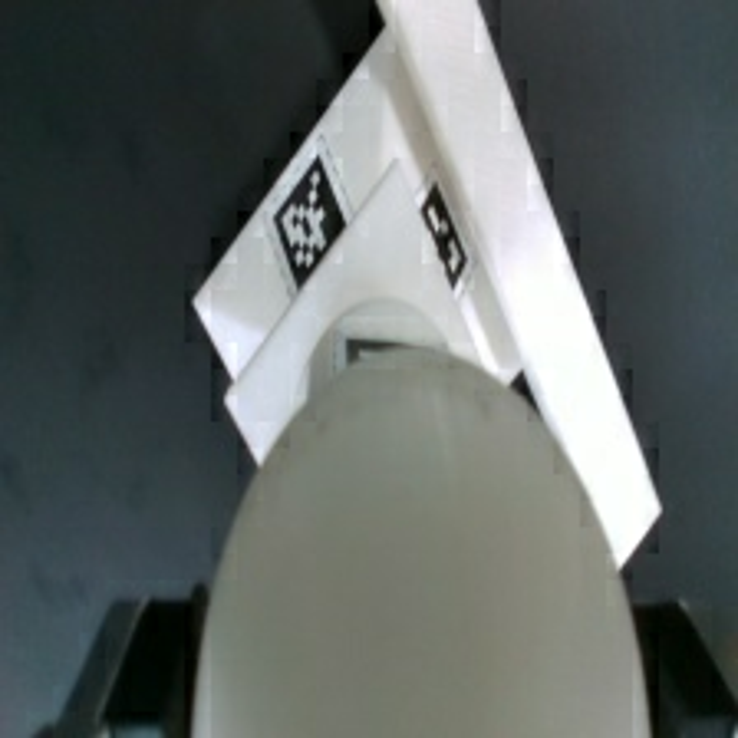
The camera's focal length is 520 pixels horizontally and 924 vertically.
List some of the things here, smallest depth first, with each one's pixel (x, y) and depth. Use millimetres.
1. white plastic part: [387, 255], 135 mm
2. white plastic part: [446, 47], 157 mm
3. white plastic part: [377, 120], 177 mm

